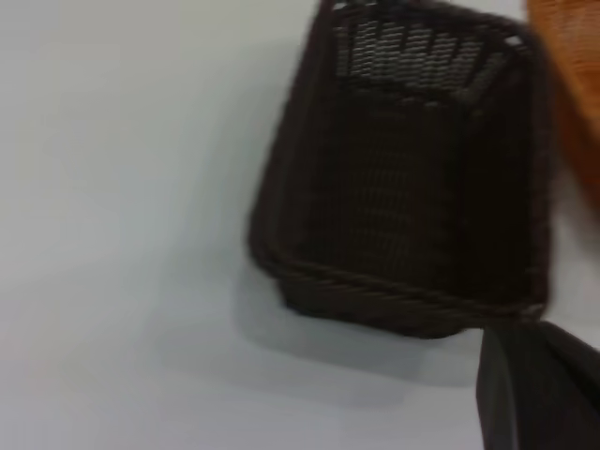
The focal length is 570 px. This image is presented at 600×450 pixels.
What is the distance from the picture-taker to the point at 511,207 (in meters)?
0.424

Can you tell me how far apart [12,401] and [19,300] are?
71 mm

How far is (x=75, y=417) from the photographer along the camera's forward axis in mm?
365

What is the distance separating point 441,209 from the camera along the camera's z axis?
0.503 m

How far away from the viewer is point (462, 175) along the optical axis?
0.524 m

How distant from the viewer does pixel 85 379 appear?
378 mm

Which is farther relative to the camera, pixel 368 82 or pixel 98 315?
pixel 368 82

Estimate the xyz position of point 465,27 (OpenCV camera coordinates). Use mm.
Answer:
(144, -186, 524)

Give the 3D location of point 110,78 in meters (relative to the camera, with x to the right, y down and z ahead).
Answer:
(-0.183, -0.144, 0.541)

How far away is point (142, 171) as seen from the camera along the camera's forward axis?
0.484 meters

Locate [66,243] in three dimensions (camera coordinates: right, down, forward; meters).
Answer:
(-0.178, 0.008, 0.431)

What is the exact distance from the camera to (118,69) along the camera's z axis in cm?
54.9

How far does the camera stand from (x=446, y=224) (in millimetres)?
495

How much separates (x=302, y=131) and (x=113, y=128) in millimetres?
183

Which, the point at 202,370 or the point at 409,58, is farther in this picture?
the point at 409,58

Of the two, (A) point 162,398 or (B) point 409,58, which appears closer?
(A) point 162,398

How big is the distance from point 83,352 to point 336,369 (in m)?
0.170

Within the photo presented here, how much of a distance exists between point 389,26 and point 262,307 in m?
0.289

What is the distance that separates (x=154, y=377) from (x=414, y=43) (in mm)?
374

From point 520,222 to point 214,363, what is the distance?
23.3 centimetres

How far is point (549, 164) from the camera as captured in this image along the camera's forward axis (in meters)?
0.409
